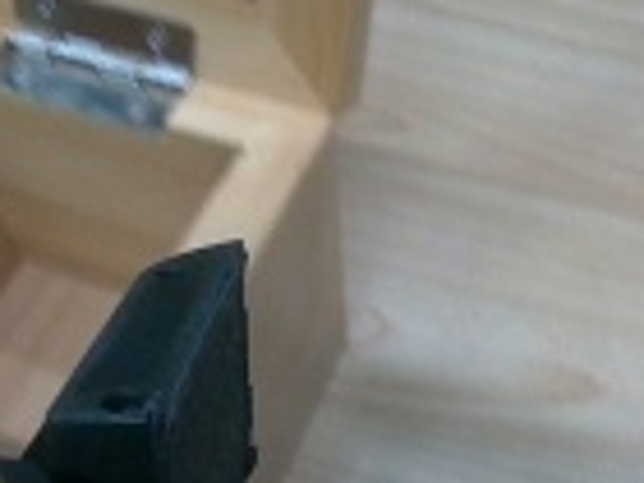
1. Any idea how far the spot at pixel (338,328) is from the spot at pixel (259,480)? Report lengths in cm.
About 4.1 cm.
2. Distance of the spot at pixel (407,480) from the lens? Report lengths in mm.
About 211 mm.
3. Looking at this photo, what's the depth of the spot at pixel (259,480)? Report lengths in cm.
Close to 19.9 cm.
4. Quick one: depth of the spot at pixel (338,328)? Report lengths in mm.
The spot at pixel (338,328) sits about 224 mm away.
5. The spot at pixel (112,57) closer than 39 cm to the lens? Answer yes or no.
Yes
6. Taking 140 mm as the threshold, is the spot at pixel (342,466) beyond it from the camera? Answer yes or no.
Yes
